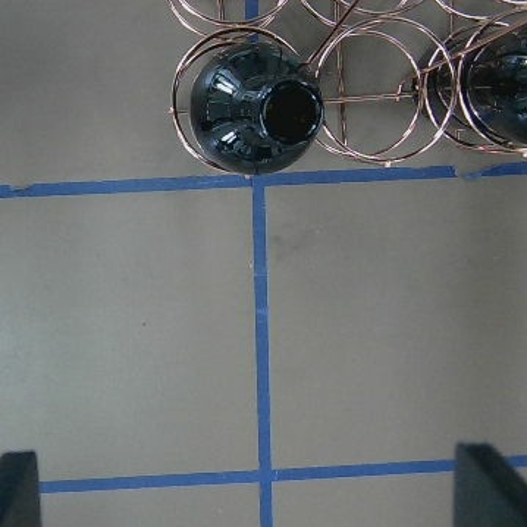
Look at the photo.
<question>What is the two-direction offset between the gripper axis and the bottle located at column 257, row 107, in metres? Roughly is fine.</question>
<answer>0.01 to the right, 0.09 up</answer>
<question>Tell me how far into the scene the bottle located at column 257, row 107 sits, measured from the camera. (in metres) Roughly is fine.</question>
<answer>0.27</answer>
